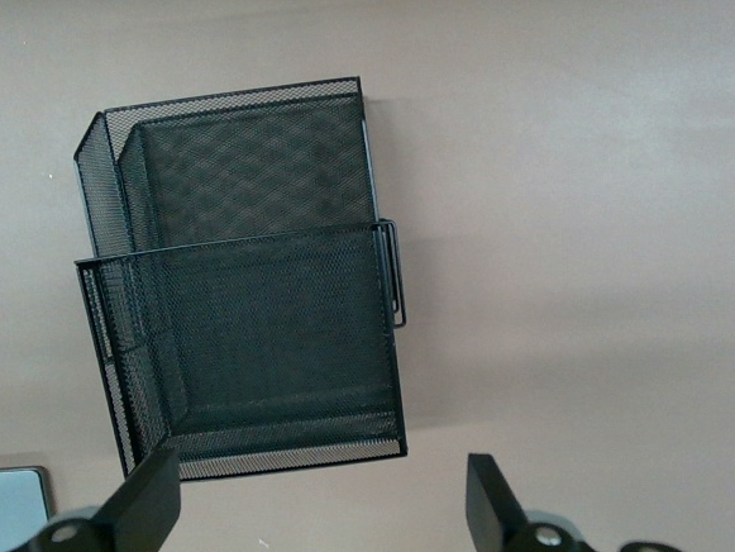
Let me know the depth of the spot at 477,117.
52.4 centimetres
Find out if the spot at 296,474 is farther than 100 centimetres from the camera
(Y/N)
N
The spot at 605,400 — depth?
56.5 centimetres
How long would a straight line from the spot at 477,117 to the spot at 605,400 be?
35.4 centimetres
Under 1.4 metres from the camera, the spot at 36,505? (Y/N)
Y
